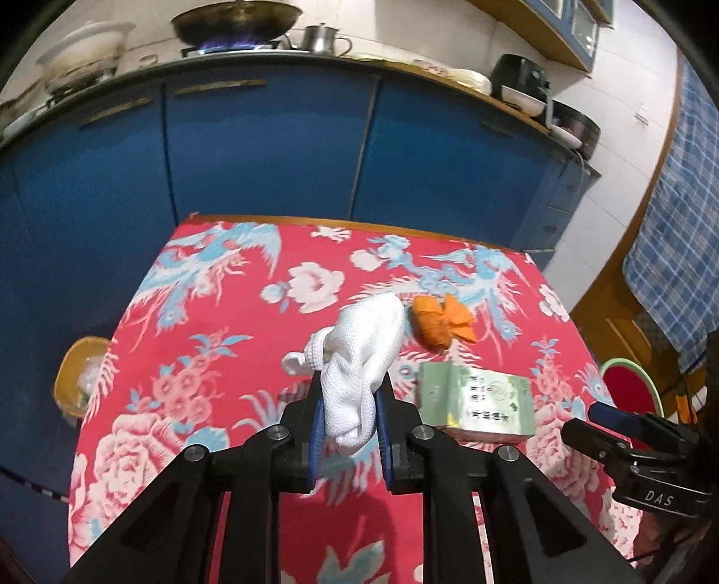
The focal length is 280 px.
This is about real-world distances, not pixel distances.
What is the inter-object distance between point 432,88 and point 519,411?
0.59 m

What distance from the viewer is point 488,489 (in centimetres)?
6.0

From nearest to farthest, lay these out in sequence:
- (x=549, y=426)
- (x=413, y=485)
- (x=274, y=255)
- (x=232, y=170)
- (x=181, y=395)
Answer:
(x=413, y=485)
(x=181, y=395)
(x=549, y=426)
(x=274, y=255)
(x=232, y=170)

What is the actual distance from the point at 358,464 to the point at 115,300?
2.105ft

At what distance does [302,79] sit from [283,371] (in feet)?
1.51

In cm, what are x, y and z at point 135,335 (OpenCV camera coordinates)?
(-20.4, 2.6, 19.9)

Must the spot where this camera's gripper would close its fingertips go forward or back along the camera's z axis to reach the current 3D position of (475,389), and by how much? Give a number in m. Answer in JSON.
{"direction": "forward", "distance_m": 0.063}

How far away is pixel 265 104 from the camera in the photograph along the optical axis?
36.0cm

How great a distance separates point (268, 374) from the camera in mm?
204

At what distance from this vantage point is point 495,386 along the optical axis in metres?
0.20

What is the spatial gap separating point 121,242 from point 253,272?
38.5 centimetres

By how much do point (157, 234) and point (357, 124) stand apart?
0.44 m

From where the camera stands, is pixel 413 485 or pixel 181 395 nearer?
pixel 413 485

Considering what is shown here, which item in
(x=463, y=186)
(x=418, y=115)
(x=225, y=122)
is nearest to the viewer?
(x=225, y=122)

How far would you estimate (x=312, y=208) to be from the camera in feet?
1.83

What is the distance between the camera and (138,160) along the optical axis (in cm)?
31.6

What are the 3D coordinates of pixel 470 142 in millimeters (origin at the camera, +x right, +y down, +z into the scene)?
(291, -412, 561)

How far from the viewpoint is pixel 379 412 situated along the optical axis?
0.307 ft

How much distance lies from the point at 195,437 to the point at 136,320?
0.455 feet

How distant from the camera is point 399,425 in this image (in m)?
0.08

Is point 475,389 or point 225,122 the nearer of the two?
point 475,389

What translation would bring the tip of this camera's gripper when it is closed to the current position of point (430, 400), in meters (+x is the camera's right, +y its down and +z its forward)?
(0.056, 0.033, 0.059)

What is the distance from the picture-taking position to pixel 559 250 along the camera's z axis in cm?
117.3

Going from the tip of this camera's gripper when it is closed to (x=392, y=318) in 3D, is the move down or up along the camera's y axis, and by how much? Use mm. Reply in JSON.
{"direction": "up", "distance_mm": 30}

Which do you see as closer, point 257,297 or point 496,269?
point 257,297

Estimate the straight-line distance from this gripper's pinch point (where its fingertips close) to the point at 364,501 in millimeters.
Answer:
94

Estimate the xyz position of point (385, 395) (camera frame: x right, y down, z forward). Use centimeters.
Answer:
(1.2, 3.3, 10.0)
